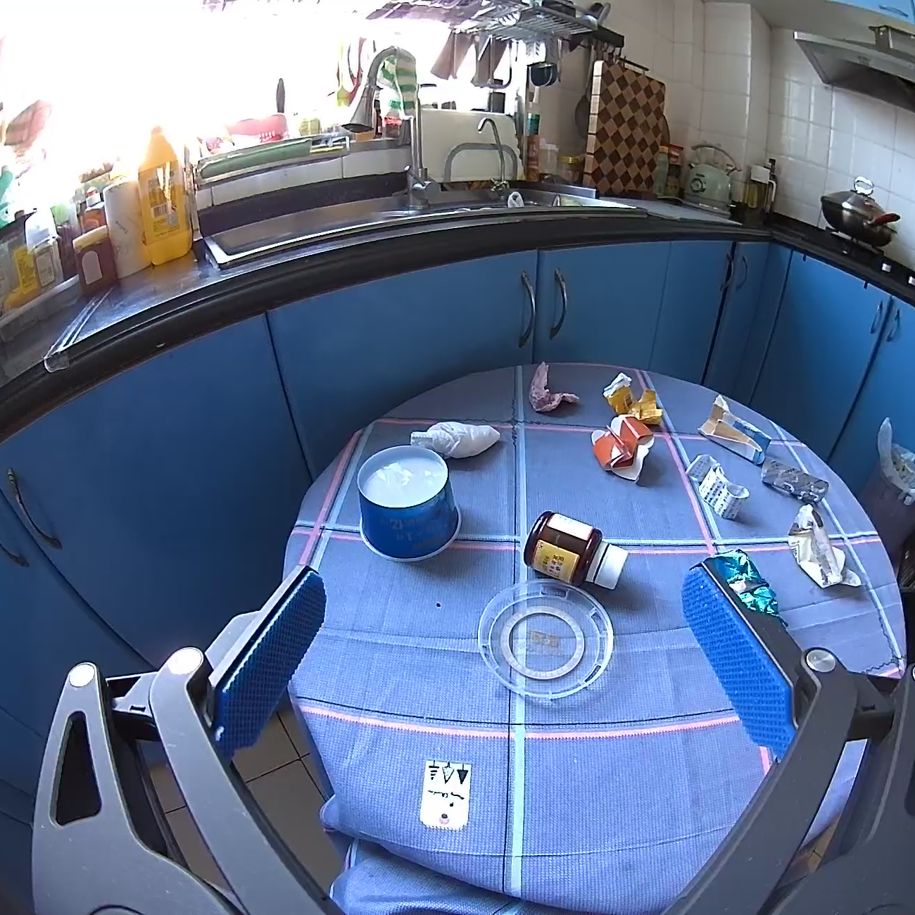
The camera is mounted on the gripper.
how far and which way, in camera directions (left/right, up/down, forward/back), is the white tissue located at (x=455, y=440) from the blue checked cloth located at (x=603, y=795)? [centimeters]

10.2 to the left; 21.0 up; 21.3 forward

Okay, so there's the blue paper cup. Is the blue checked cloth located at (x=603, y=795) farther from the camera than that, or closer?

closer

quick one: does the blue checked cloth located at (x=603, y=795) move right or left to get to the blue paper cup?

left

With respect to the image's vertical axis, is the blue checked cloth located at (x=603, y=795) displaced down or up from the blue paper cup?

down

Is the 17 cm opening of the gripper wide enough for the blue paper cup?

Yes

